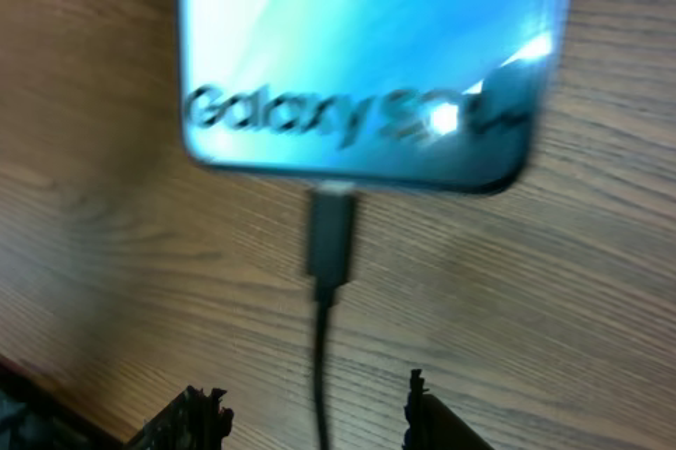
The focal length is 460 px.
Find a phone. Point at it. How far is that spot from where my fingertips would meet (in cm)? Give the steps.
Where the fingertips would meet: pixel (316, 416), depth ≈ 9.5 cm
Phone: pixel (370, 91), depth ≈ 8.7 cm
Forward = object depth - fingertip depth = 8.7 - 9.5 = -0.8 cm
Right of the fingertips ≈ 1.0 cm
Down from the fingertips ≈ -6.5 cm
Total distance = sqrt(forward^2 + right^2 + down^2) = sqrt((-0.8)^2 + 1.0^2 + (-6.5)^2) = 6.6 cm
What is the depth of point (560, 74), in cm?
24.7
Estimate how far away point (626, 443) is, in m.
0.257
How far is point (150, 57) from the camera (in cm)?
34.7
